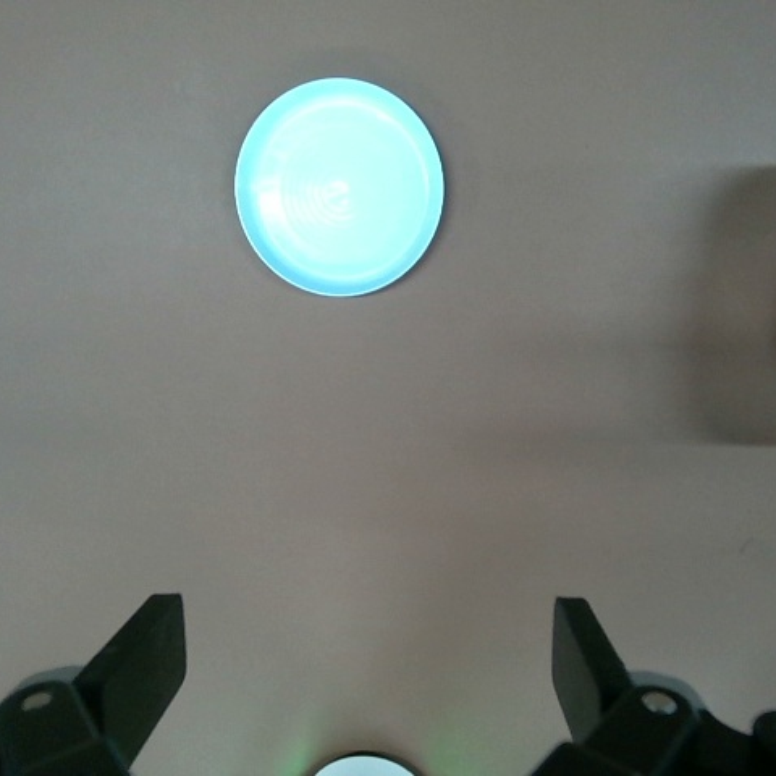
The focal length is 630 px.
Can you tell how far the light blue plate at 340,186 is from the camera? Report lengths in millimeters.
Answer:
About 563 millimeters from the camera.
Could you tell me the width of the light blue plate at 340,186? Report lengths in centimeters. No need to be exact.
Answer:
Somewhere near 19 centimeters.
